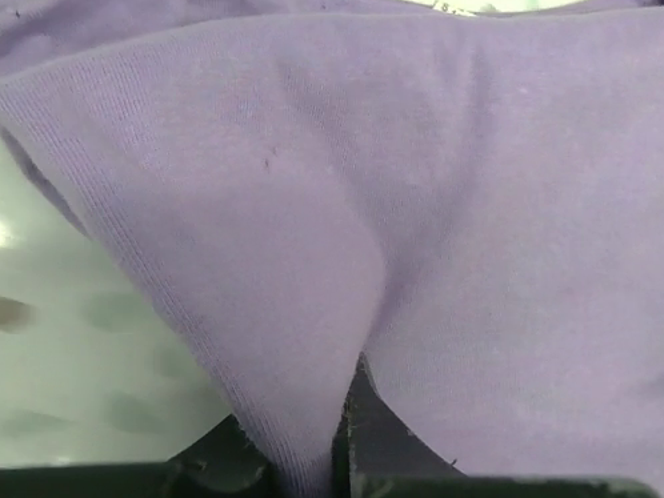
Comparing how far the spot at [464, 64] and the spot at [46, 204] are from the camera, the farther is the spot at [464, 64].
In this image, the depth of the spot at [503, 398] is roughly 17.4 centimeters.
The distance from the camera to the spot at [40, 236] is 13.2 centimeters.
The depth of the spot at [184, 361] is 14.4 centimeters.
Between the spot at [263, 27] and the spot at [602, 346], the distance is 15.7 centimeters.
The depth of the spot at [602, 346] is 18.5 centimeters.
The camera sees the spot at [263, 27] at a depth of 13.6 centimeters.
